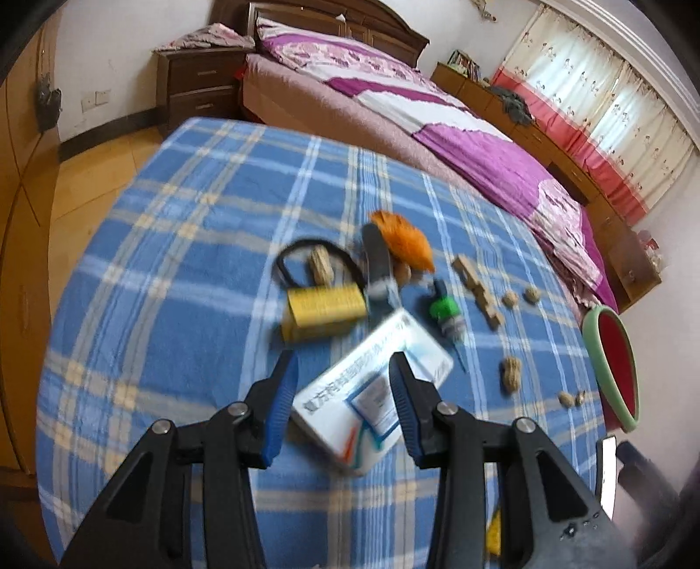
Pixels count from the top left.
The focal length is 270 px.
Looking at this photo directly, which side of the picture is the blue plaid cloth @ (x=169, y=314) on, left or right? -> left
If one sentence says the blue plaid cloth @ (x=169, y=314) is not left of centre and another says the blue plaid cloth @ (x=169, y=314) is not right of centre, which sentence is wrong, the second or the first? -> the first
